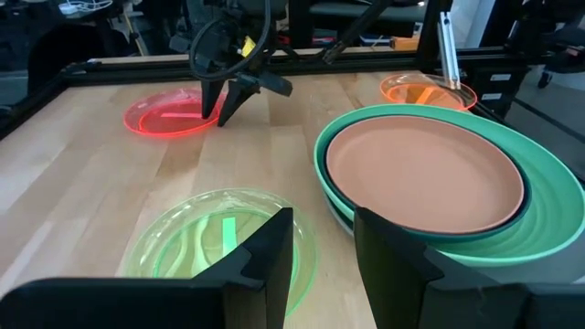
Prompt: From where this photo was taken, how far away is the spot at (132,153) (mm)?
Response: It's 400 mm away.

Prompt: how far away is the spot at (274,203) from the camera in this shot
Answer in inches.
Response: 12.7 in.

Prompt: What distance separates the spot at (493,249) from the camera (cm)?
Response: Roughly 24.3 cm.

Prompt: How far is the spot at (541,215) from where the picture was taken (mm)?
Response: The camera is 274 mm from the spot at (541,215).

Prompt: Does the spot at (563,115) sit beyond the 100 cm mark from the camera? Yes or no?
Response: Yes.

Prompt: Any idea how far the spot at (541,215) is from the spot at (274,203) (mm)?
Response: Straight line: 258 mm.

